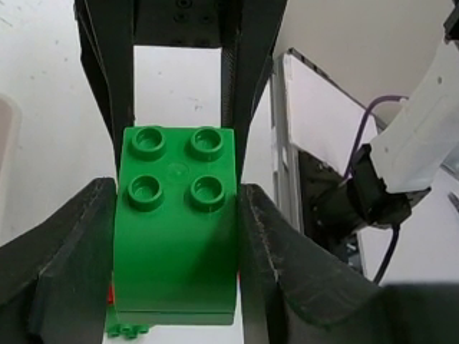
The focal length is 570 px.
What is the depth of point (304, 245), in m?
0.098
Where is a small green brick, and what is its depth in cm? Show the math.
Pixel: (175, 244)
Edge pixels: (174, 129), (174, 323)
Apparent size = 323 - 129 = 194 px
Actual size: about 5.3 cm
Distance from the camera = focal length * actual size / apparent size = 570 * 5.3 / 194 = 15.6 cm
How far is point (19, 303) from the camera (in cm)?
7.2
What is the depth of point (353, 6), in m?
0.846
